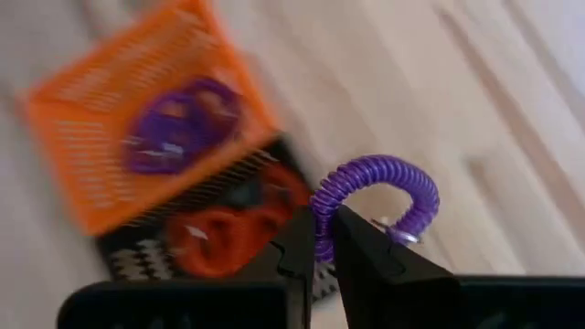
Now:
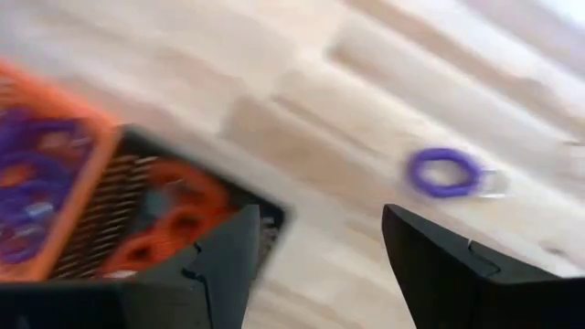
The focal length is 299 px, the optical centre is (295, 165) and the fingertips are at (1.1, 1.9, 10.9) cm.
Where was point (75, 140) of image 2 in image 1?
[225, 110]
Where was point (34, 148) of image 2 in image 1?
[193, 94]
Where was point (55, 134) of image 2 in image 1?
[214, 95]
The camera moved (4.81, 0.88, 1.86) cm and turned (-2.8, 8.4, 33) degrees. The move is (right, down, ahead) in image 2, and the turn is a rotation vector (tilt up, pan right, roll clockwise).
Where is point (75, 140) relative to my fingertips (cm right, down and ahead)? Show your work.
In image 1: (225, 110)
Lens distortion: small
With the camera's turn undone = (225, 110) rotated by (2.8, -8.4, -33) degrees = (154, 155)
Shift in x = 154 − 75 = 79 px
Pixels from centre = 154 − 295 = -141 px
Depth = (focal length × move right − pixels from centre × move ahead) / shift = (299 × 4.81 − (-141) × 1.86) / 79 = (1438.19 − (-262.26)) / 79 = 1700.45 / 79 = 21.5 cm
Right of the camera ≈ -16.0 cm
Down from the camera ≈ -1.9 cm
From the fingertips = (right, down, depth) − fingertips = (-16.0, -1.9, 21.5) − (1.1, 1.9, 10.9) = (-17.1, -3.8, 10.6) cm
Would the fingertips close on that exact spot? no
